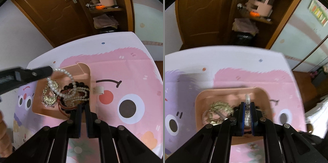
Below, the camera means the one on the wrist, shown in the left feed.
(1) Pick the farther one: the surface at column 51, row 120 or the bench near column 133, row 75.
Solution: I'd go with the surface at column 51, row 120.
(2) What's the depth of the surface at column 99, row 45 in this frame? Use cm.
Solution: It's about 25.8cm away.
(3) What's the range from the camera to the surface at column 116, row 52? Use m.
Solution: Its depth is about 0.217m.
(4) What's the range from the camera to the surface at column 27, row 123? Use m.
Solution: 0.225m from the camera.
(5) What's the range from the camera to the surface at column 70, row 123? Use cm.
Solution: 7.2cm or so.
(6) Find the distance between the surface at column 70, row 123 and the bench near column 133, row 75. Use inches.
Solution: ~7.2in
